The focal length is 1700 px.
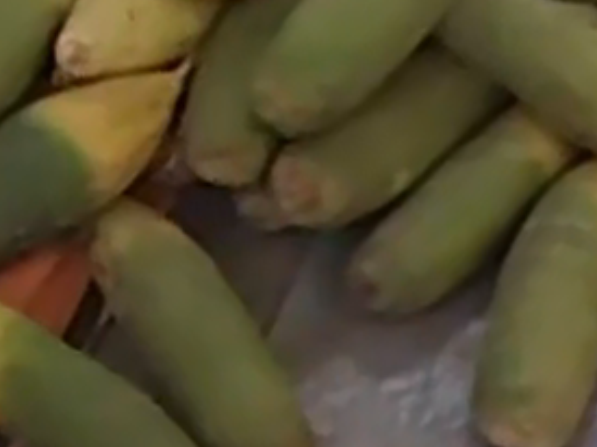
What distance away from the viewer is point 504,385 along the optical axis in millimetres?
774

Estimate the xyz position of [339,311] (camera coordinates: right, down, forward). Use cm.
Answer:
(2.1, 4.5, 86.8)

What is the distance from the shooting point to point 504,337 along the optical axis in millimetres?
783

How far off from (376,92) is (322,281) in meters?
0.101

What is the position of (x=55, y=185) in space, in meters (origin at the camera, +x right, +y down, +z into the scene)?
(-0.123, -0.019, 0.852)

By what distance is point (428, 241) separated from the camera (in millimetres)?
857

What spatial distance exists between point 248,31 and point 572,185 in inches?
7.05

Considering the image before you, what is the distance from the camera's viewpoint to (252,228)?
911mm

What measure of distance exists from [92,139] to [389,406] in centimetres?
20.0

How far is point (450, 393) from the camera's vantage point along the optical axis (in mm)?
852

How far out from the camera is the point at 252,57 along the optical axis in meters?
0.848

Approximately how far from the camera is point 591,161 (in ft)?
2.875

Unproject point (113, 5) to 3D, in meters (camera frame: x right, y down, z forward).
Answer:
(-0.092, -0.108, 0.842)

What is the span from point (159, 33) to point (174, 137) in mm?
55

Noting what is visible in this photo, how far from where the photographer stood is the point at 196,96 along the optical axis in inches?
33.53

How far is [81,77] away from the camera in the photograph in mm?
844

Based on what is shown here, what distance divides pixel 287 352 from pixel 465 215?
11.5cm

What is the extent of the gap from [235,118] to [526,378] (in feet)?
0.638
